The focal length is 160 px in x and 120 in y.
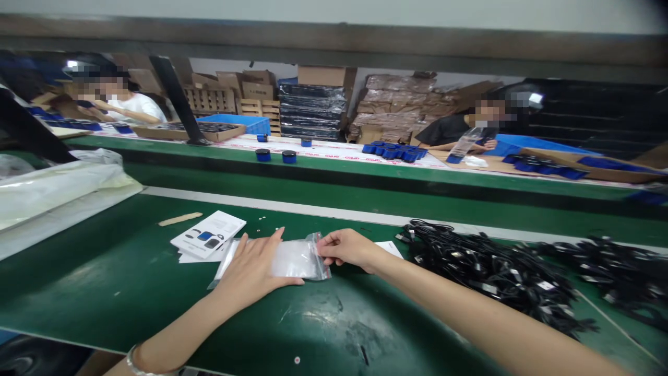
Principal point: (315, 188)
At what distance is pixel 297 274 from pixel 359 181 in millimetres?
418

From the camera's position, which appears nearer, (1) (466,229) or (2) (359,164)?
(1) (466,229)

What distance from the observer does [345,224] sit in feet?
1.286

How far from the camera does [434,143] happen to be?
42.98 inches

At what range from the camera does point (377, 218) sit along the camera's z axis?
40.5 centimetres

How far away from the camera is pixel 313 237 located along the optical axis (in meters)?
0.306

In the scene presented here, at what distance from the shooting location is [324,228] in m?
0.377

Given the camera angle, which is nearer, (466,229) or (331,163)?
(466,229)

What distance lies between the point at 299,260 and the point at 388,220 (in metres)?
0.248

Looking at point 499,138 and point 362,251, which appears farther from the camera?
point 499,138

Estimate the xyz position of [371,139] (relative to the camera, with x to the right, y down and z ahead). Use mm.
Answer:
(982, -1137, 2885)

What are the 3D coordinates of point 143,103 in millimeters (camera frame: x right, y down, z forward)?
(-1117, -728, 1055)

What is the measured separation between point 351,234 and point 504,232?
0.446 m

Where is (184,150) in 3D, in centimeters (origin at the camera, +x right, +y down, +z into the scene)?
(-61.8, -23.3, 76.9)

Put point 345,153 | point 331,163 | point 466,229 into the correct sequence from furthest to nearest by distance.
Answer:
point 345,153 → point 331,163 → point 466,229

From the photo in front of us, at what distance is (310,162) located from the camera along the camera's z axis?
2.388 feet

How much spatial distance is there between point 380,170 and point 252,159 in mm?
558

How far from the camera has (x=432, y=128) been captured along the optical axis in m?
1.074

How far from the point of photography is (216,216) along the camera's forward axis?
0.342m

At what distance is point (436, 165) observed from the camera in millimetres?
763

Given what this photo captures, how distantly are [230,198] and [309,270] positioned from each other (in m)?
0.316

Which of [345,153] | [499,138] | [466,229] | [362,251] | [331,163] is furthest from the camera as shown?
[499,138]

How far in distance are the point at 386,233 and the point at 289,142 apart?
0.791 metres
